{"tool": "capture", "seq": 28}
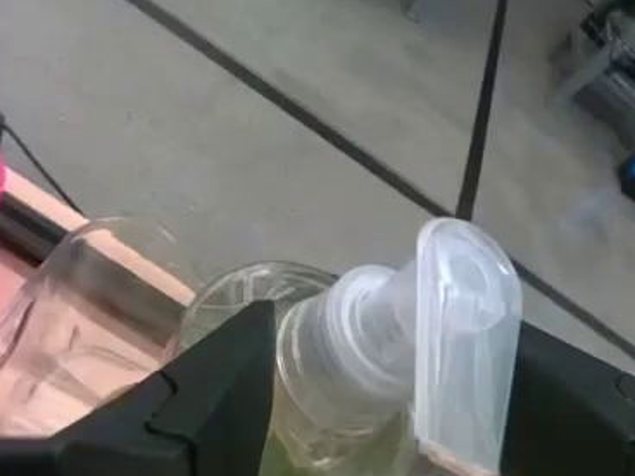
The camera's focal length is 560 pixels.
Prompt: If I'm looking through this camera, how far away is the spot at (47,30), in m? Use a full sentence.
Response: As far as I can tell, the spot at (47,30) is 1.59 m from the camera.

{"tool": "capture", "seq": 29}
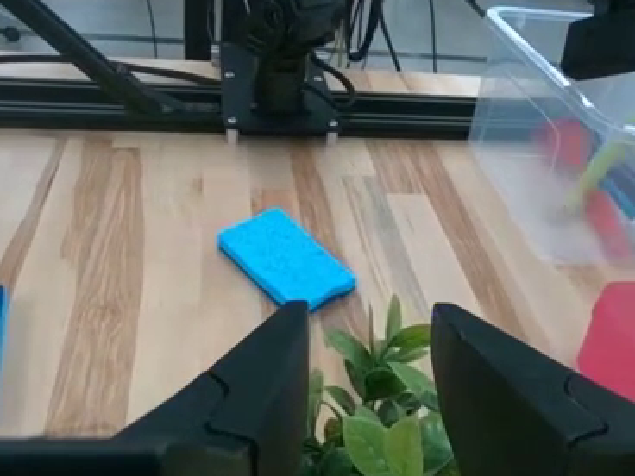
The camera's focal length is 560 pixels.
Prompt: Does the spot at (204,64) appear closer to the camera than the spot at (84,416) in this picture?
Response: No

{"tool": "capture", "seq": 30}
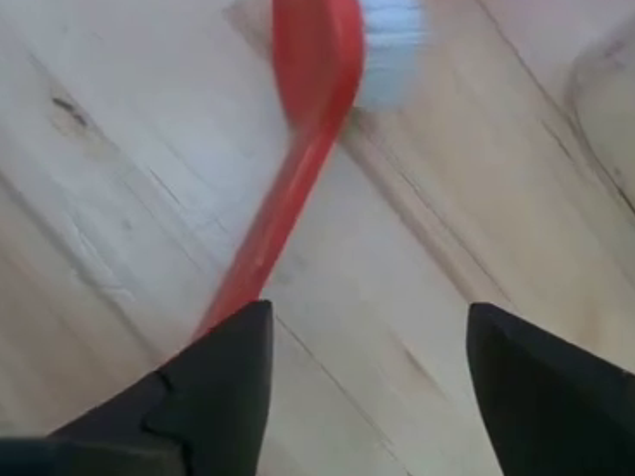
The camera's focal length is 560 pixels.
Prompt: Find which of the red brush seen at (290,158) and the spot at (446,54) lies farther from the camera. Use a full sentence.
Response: Of the red brush seen at (290,158) and the spot at (446,54), the more remote from the camera is the spot at (446,54).

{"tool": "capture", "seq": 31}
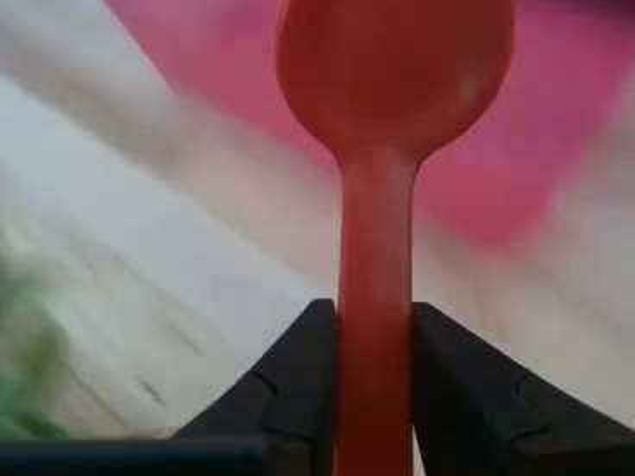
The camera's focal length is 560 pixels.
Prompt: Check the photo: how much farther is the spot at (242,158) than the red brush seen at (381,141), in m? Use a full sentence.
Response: Compared with the red brush seen at (381,141), the spot at (242,158) is farther from the lens by 0.18 m.

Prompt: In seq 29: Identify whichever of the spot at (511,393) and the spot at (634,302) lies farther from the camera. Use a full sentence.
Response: Of the spot at (511,393) and the spot at (634,302), the camera is farther from the spot at (634,302).

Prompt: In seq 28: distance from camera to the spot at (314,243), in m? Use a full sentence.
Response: The z-distance from the camera to the spot at (314,243) is 1.68 m.

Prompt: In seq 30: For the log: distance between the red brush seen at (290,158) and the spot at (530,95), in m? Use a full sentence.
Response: The vector from the red brush seen at (290,158) to the spot at (530,95) has a length of 0.09 m.

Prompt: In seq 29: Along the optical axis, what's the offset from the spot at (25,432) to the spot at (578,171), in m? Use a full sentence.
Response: The spot at (578,171) is more remote from the camera than the spot at (25,432) by 0.11 m.

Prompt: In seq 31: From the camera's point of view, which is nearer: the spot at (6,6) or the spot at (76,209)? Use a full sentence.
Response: In the depth comparison of the spot at (6,6) and the spot at (76,209), the closer one is the spot at (76,209).

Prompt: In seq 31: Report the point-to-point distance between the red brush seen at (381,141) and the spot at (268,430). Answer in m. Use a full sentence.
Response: distance from the red brush seen at (381,141) to the spot at (268,430) is roughly 0.06 m

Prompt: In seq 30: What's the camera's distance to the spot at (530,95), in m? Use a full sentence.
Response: The distance from the camera to the spot at (530,95) is 0.18 m.

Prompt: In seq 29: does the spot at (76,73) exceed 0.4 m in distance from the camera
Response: Yes

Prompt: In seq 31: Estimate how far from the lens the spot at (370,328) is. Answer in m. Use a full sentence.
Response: The camera sees the spot at (370,328) at a depth of 0.10 m.

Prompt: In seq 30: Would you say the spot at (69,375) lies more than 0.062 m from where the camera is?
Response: Yes

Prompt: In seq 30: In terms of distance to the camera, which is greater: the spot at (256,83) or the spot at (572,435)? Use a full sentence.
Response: In terms of distance to the camera, between the spot at (256,83) and the spot at (572,435) the larger belongs to the spot at (256,83).

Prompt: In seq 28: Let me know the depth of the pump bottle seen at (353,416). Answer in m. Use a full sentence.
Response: Looking through the camera, the pump bottle seen at (353,416) is about 0.10 m away.

